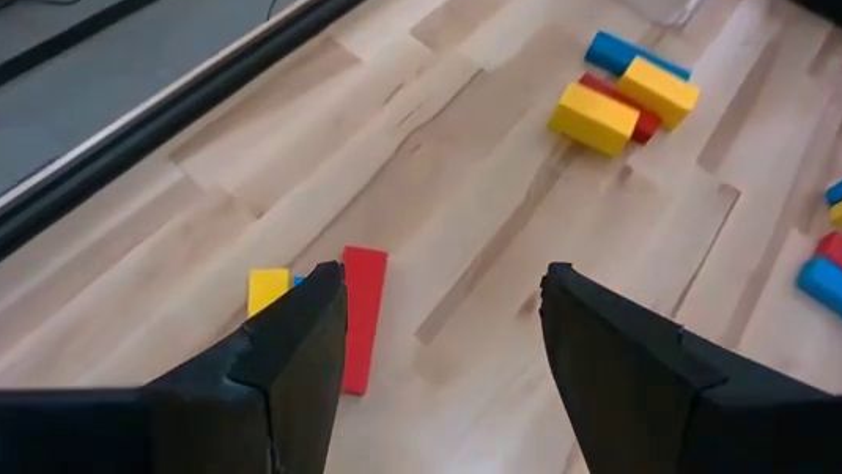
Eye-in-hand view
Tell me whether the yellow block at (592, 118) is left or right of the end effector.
right
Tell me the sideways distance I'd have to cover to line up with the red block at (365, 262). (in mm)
left by 33
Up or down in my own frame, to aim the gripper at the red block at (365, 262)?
down
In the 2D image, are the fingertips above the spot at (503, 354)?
yes
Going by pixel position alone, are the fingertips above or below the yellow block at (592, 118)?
below
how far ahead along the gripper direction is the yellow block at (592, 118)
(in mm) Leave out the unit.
297
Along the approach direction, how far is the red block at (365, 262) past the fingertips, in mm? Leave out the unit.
204
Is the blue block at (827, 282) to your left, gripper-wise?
no
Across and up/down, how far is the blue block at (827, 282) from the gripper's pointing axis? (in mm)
right by 298; down by 128
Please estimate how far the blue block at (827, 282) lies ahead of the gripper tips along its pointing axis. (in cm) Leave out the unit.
22.5
